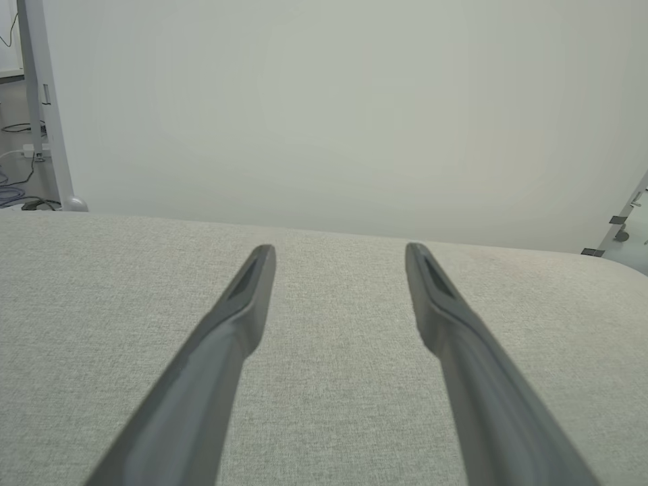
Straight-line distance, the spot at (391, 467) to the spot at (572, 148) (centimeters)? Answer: approximately 70.8cm
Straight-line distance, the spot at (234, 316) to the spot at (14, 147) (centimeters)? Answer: approximately 194.5cm
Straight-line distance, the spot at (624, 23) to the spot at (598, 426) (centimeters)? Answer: approximately 65.2cm
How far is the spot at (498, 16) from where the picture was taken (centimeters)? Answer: approximately 50.8cm
